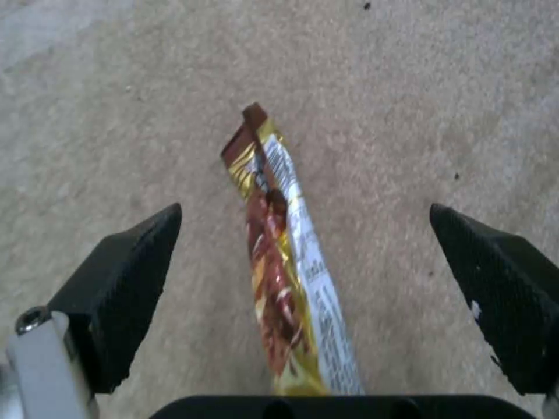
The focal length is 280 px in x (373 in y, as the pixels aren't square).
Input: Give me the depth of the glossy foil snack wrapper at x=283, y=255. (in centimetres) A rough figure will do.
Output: The glossy foil snack wrapper at x=283, y=255 sits about 17 centimetres away.
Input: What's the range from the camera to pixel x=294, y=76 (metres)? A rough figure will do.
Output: About 0.22 metres from the camera.
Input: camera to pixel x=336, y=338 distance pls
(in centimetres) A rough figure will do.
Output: Approximately 17 centimetres.
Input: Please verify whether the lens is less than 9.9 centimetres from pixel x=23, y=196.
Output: no
